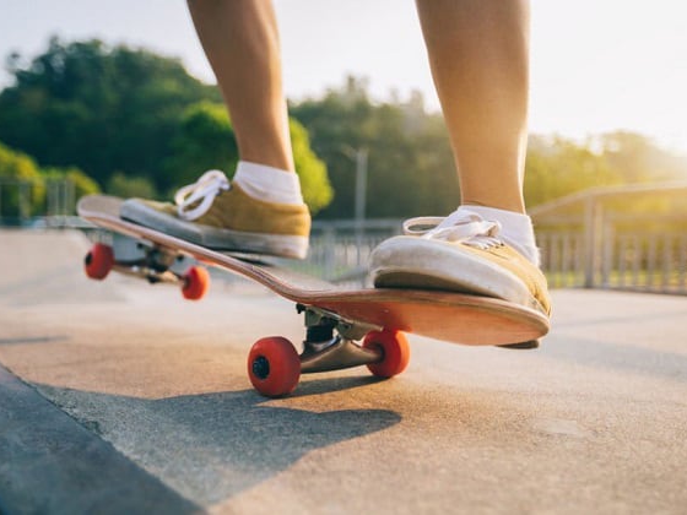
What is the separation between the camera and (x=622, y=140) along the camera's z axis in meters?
20.6

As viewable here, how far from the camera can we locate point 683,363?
5.56ft

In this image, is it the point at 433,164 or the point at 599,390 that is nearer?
the point at 599,390

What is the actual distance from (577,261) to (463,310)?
517 cm

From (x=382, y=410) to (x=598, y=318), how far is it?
2044 millimetres

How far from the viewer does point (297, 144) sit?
3738 cm

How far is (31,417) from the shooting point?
98 centimetres

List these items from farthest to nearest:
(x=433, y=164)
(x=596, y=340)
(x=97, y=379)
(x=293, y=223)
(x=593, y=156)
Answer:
(x=433, y=164)
(x=593, y=156)
(x=596, y=340)
(x=293, y=223)
(x=97, y=379)

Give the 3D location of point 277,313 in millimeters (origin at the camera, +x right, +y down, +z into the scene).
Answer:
(-326, 276, 2981)

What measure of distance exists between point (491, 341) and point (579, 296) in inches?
136

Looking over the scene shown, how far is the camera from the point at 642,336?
88.1 inches

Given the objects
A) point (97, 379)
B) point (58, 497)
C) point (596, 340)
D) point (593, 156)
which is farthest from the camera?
point (593, 156)

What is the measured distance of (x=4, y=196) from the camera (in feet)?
54.5

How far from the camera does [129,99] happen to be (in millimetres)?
50765

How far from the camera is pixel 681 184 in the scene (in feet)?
14.0

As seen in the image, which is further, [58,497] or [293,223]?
[293,223]

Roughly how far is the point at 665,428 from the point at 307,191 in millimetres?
36721

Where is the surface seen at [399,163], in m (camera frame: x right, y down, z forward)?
(4.15, -7.01, 45.36)

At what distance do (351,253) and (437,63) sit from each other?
22.3 feet

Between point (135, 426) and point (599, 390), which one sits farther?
point (599, 390)

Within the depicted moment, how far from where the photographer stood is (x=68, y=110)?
4665 cm

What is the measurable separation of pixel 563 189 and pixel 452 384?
2474cm

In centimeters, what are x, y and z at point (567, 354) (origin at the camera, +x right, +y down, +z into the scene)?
(66, 29, 182)
